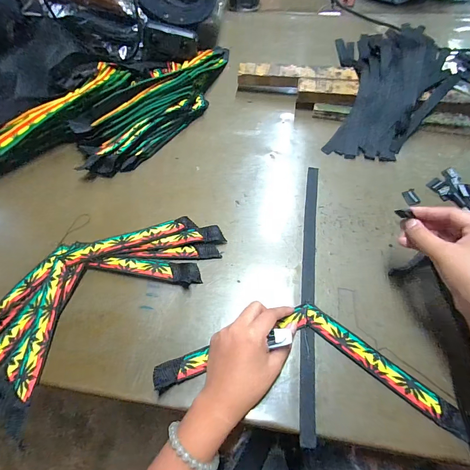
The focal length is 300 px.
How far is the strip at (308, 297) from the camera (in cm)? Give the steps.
Endpoints: (310, 166), (306, 448)
Actual size ~ 37.3 cm
Size in pixels = sqrt((310 - 306)**2 + (448 - 166)**2) = 282 px
Depth = focal length * actual size / size in pixels = 300 * 37.3 / 282 = 39.7 cm
